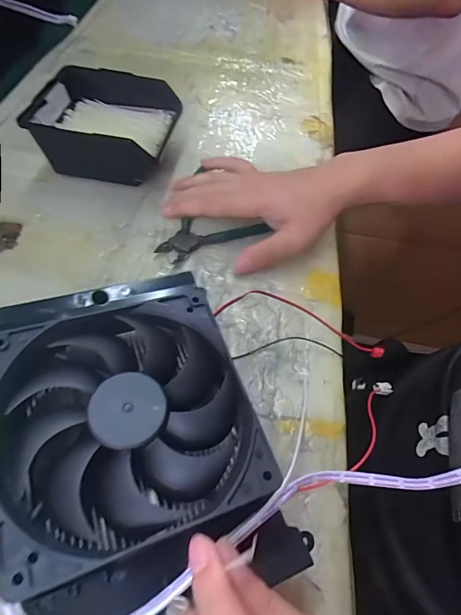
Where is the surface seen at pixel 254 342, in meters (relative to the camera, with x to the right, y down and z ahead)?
(0.020, 0.029, 0.307)

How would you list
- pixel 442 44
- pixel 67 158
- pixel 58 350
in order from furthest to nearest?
1. pixel 442 44
2. pixel 67 158
3. pixel 58 350

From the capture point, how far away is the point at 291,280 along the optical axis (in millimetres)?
346

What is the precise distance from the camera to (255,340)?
0.308 metres

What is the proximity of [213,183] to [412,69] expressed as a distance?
0.658 metres

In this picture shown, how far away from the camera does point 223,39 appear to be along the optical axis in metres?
0.617

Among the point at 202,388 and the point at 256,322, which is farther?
the point at 256,322

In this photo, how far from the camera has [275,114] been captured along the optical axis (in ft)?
1.626

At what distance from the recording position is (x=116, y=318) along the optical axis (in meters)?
0.213

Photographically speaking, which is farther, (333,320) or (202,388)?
(333,320)

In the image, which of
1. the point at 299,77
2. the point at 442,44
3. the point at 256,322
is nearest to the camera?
the point at 256,322

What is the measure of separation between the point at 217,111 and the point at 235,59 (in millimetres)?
146

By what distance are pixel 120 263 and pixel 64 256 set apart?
5.2cm

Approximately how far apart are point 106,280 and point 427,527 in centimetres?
30.2

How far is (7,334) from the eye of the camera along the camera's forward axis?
0.635 ft

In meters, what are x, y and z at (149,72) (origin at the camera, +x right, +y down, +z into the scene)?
(-0.123, -0.357, 0.566)

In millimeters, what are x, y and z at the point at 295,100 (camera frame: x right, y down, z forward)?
(91, -290, 522)

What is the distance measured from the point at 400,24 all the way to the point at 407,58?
0.077 meters

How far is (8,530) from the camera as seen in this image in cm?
14.8

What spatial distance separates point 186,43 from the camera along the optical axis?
601mm

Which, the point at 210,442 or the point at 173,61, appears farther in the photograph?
the point at 173,61

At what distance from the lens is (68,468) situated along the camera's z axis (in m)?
0.174

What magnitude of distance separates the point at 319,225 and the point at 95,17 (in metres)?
0.575
